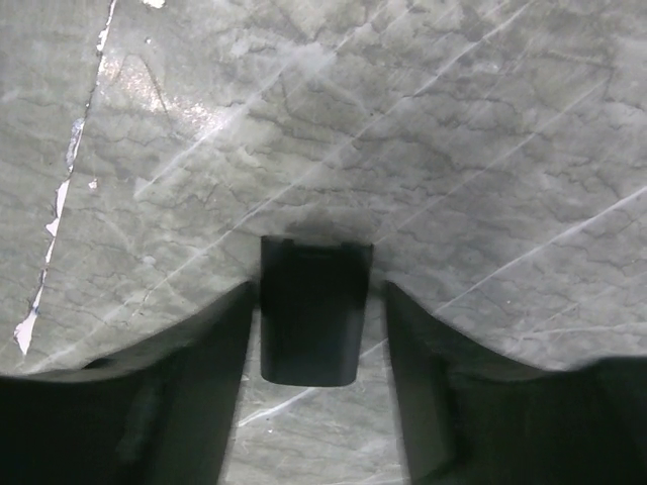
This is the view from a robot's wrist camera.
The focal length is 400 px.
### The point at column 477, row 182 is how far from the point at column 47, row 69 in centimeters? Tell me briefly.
Roughly 13.5 centimetres in a straight line.

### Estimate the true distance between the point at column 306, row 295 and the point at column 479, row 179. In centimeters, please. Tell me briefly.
Around 7.1 centimetres.

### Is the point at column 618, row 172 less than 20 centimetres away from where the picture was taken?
yep

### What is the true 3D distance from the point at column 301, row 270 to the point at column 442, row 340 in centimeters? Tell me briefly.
About 6.2 centimetres.

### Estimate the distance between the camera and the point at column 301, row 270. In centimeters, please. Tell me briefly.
Somewhere near 13.8 centimetres.

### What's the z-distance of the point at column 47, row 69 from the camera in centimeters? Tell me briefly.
11.4 centimetres or so.

